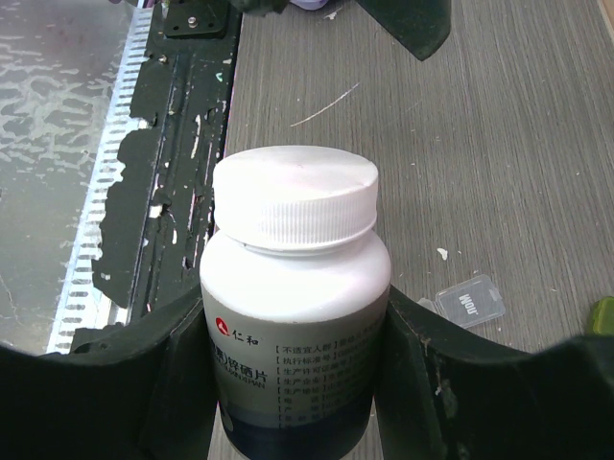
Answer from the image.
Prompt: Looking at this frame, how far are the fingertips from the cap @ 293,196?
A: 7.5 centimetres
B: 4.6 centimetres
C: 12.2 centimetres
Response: A: 7.5 centimetres

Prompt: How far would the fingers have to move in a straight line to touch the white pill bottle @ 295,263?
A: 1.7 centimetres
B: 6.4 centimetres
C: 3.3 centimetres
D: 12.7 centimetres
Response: B: 6.4 centimetres

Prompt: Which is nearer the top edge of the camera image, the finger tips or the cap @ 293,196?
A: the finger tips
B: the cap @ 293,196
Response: B: the cap @ 293,196

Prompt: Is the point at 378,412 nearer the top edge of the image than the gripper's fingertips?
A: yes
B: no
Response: B: no

